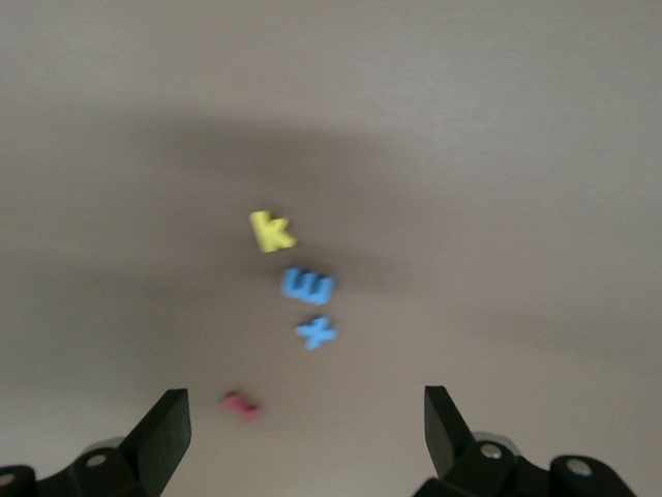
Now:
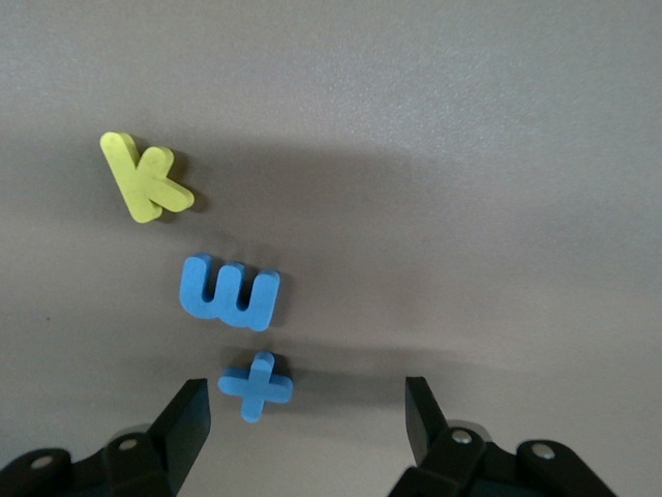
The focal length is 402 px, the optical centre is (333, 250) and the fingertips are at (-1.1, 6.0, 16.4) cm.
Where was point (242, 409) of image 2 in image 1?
[305, 344]
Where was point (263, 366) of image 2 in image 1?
[320, 321]
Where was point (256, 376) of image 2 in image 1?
[315, 327]
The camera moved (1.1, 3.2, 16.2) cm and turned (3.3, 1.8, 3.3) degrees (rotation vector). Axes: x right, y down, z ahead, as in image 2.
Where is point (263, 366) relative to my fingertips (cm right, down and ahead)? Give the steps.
In image 1: (320, 321)
Lens distortion: small
Corrected for the turn = (320, 321) rotated by (-3.3, -1.8, -3.3) degrees = (312, 346)
Disparity in x = 312 - 263 = 49 px
Pixels from centre = 312 - 333 = -21 px
Depth = (focal length * move right - pixels from centre * move ahead) / disparity = (402 * 1.1 - (-21) * 16.2) / 49 = (442.2 - (-340.2)) / 49 = 782.4 / 49 = 16.0 cm
Right of the camera = (x - centre x) * depth / focal length = (263 - 333) * 16.0 / 402 = -2.8 cm
Down from the camera = (y - centre y) * depth / focal length = (366 - 250) * 16.0 / 402 = 4.6 cm
Offset = (right, down, depth) - fingertips = (-2.8, 4.6, 16.0) - (-1.1, 6.0, 16.4) = (-1.7, -1.4, -0.4) cm
Between the fingers? maybe
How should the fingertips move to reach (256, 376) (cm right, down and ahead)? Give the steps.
In image 1: (315, 327)
Lens distortion: small
Corrected for the turn = (315, 327) rotated by (-3.3, -1.8, -3.3) degrees = (307, 353)
Disparity in x = 307 - 256 = 51 px
Pixels from centre = 307 - 333 = -26 px
Depth = (focal length * move right - pixels from centre * move ahead) / disparity = (402 * 1.1 - (-26) * 16.2) / 51 = (442.2 - (-421.2)) / 51 = 863.4 / 51 = 16.9 cm
Right of the camera = (x - centre x) * depth / focal length = (256 - 333) * 16.9 / 402 = -3.2 cm
Down from the camera = (y - centre y) * depth / focal length = (376 - 250) * 16.9 / 402 = 5.3 cm
Offset = (right, down, depth) - fingertips = (-3.2, 5.3, 16.9) - (-1.1, 6.0, 16.4) = (-2.1, -0.7, 0.5) cm
Between the fingers? maybe
